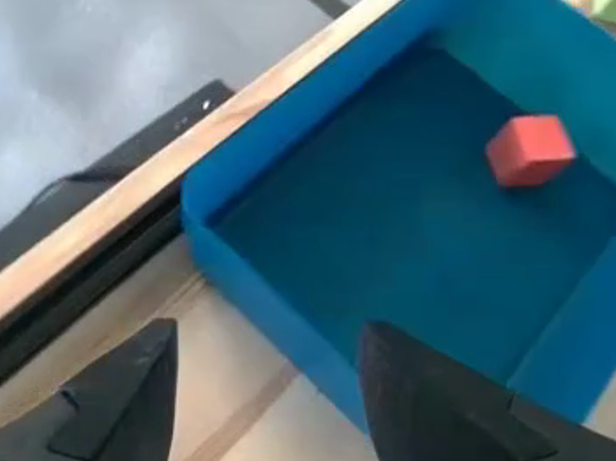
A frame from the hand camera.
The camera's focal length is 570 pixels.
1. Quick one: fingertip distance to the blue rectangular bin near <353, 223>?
~0.222 m.
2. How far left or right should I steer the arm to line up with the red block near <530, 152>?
0.160 m to the right.
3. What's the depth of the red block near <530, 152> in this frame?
~0.319 m.
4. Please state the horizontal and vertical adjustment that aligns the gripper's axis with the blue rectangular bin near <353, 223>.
0.060 m to the right, 0.040 m down.
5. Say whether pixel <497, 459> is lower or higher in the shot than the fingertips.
Lower.
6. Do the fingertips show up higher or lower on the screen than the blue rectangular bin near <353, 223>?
Lower.
